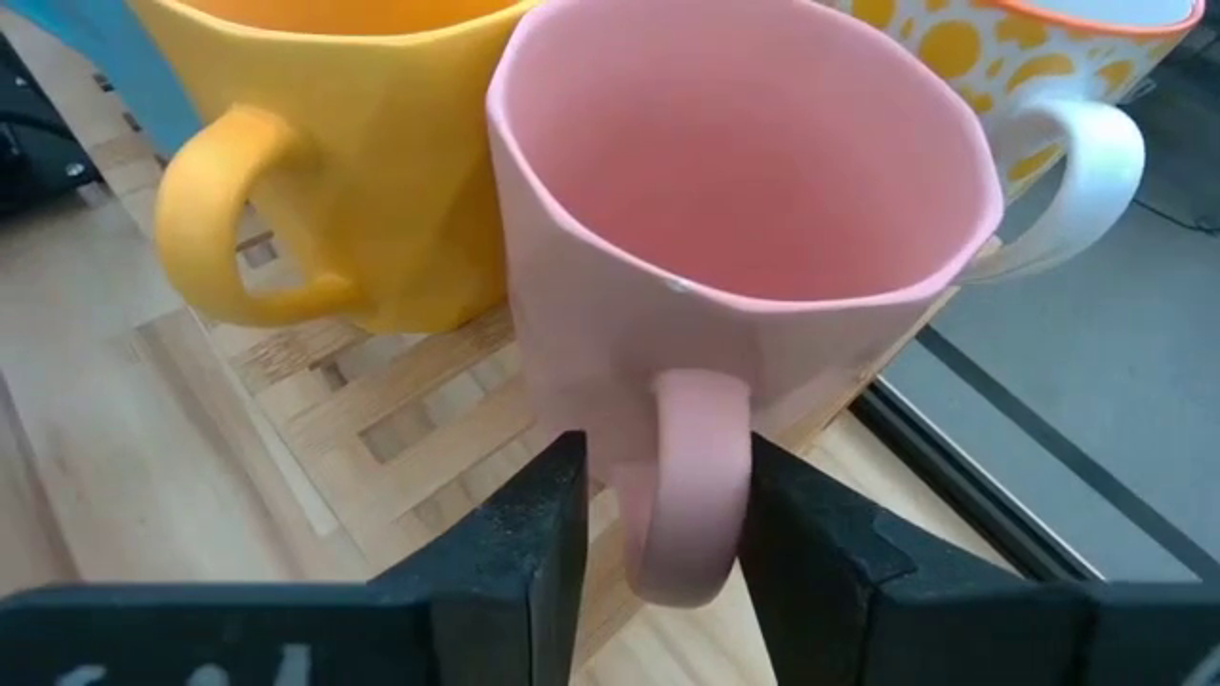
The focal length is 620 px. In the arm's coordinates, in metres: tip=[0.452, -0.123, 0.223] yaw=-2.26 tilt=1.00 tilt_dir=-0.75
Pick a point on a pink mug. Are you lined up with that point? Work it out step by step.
Pink mug: pixel (742, 210)
Going straight down, the gripper lands at: (668, 453)
Offset right in the image ≈ 0.021 m
Offset up in the image ≈ 0.064 m
Image right, in the arm's axes = (cos(yaw), sin(yaw)) = (cos(-2.26), sin(-2.26)) = (-0.636, -0.772)
Image up, in the arm's axes = (-sin(yaw), cos(yaw)) = (0.772, -0.636)
Move = offset right · image right + offset up · image up = 0.021 · (-0.636, -0.772) + 0.064 · (0.772, -0.636) = (0.036, -0.057) m
Target = tip + move = (0.452, -0.123) + (0.036, -0.057) = (0.488, -0.180) m
Distance to move = √(0.036² + (-0.057)²) = 0.067 m
Lined up (within 0.02 m)? 0.067 ≥ 0.02, so no
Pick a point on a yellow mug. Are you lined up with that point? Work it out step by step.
Yellow mug: pixel (363, 115)
Going straight down, the gripper lands at: (668, 453)
Offset right in the image ≈ -0.059 m
Offset up in the image ≈ 0.053 m
Image right, in the arm's axes = (cos(yaw), sin(yaw)) = (cos(-2.26), sin(-2.26)) = (-0.636, -0.772)
Image up, in the arm's axes = (-sin(yaw), cos(yaw)) = (0.772, -0.636)
Move = offset right · image right + offset up · image up = -0.059 · (-0.636, -0.772) + 0.053 · (0.772, -0.636) = (0.078, 0.012) m
Target = tip + move = (0.452, -0.123) + (0.078, 0.012) = (0.530, -0.111) m
Distance to move = √(0.078² + 0.012²) = 0.079 m
Lined up (within 0.02 m)? 0.079 ≥ 0.02, so no
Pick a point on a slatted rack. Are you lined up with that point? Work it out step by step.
Slatted rack: pixel (382, 412)
Going straight down, the gripper lands at: (668, 453)
Offset right in the image ≈ -0.068 m
Offset up in the image ≈ 0.039 m
Image right, in the arm's axes = (cos(yaw), sin(yaw)) = (cos(-2.26), sin(-2.26)) = (-0.636, -0.772)
Image up, in the arm's axes = (-sin(yaw), cos(yaw)) = (0.772, -0.636)
Move = offset right · image right + offset up · image up = -0.068 · (-0.636, -0.772) + 0.039 · (0.772, -0.636) = (0.073, 0.028) m
Target = tip + move = (0.452, -0.123) + (0.073, 0.028) = (0.525, -0.095) m
Distance to move = √(0.073² + 0.028²) = 0.078 m
Lined up (within 0.02 m)? 0.078 ≥ 0.02, so no
